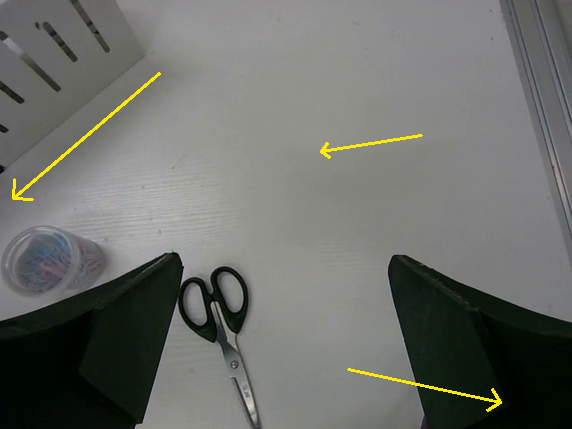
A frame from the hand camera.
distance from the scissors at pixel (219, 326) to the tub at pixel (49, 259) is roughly 15.5 cm
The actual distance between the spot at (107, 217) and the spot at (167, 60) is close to 18.6 cm.
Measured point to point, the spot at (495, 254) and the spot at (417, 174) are 10.7 cm apart.
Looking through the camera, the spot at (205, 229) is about 34.4 cm away.
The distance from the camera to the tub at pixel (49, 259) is 29.4 cm.
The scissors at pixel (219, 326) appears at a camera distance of 31.7 cm.
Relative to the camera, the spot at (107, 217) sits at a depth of 34.6 cm.
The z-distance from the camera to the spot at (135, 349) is 10.7 cm.
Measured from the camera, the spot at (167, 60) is 39.1 cm away.
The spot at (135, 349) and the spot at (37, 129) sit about 34.2 cm from each other.
